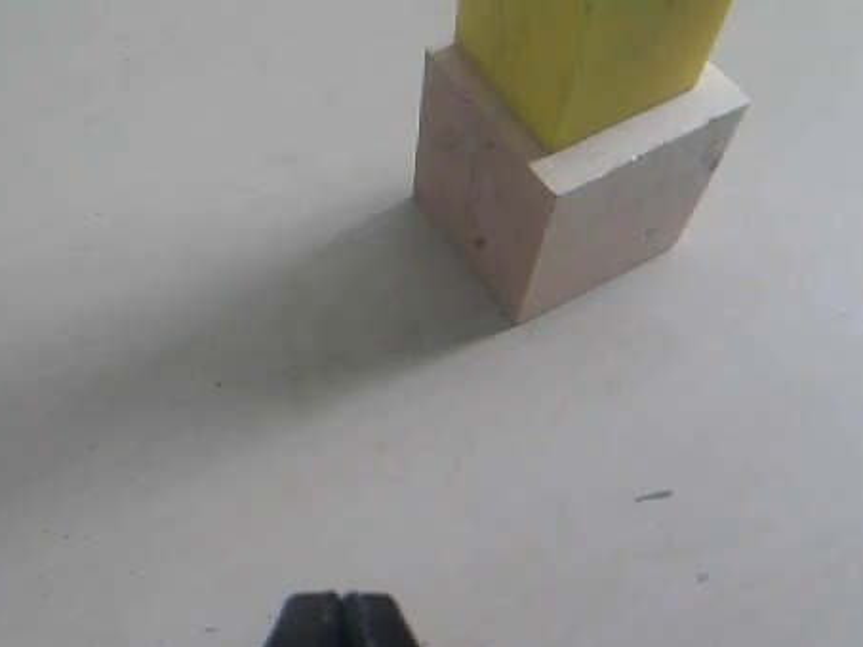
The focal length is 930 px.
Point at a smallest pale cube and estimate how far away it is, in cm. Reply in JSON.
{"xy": [547, 227], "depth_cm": 31.5}
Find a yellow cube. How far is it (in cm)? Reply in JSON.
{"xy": [578, 67], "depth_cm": 27.9}
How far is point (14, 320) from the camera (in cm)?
37.2
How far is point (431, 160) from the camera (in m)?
0.368
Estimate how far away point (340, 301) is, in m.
0.376
